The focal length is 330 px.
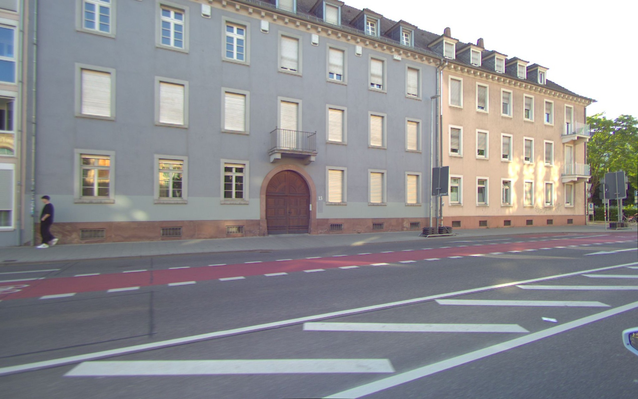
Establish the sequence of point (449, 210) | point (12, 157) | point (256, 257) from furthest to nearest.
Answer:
point (449, 210)
point (12, 157)
point (256, 257)

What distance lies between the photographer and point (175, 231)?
15.1 metres

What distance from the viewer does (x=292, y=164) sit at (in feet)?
58.2

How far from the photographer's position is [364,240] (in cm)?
1560

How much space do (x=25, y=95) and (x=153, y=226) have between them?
6695 millimetres

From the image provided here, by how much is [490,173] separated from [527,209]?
5.39 metres

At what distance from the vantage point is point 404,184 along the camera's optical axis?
69.8ft

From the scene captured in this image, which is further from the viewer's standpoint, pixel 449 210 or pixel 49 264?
pixel 449 210

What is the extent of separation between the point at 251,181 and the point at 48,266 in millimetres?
9406

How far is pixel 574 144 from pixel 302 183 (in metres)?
27.7

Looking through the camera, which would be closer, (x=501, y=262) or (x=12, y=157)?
(x=501, y=262)

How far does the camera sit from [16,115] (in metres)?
12.5

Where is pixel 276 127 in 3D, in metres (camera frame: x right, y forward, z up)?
(-2.37, 17.31, 3.78)

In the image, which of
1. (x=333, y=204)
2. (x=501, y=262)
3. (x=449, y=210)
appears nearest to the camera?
(x=501, y=262)

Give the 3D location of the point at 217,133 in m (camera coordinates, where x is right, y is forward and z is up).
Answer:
(-5.08, 15.95, 3.20)

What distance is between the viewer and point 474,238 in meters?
16.2

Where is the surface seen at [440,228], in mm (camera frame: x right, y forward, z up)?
(6921, 18957, -1472)

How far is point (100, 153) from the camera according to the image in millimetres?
13935

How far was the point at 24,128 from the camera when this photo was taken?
12.7 metres

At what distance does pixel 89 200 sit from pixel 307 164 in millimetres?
10143

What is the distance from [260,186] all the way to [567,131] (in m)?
29.6

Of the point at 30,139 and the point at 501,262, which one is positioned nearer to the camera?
the point at 501,262

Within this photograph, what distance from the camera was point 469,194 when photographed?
24.2 metres
